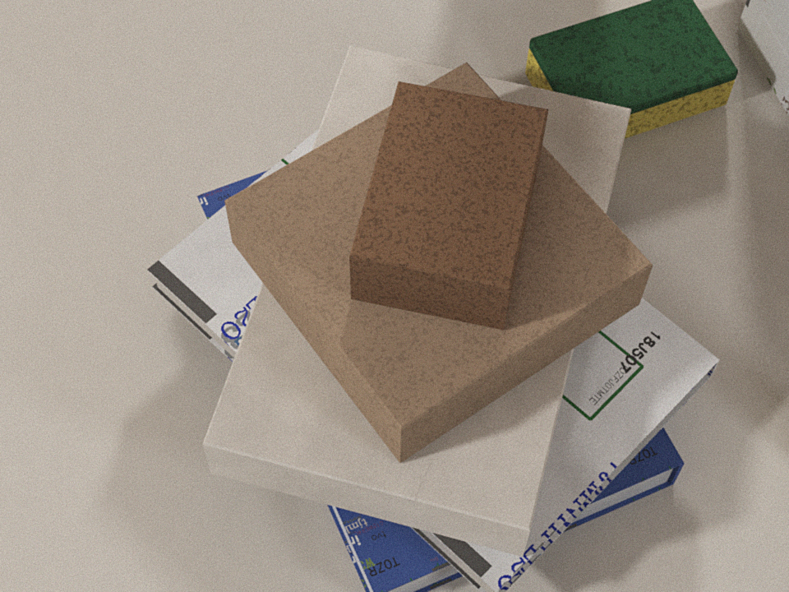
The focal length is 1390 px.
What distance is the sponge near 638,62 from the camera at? 66.1 cm
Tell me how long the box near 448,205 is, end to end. 8.3 cm
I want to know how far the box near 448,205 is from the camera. 49.1 cm
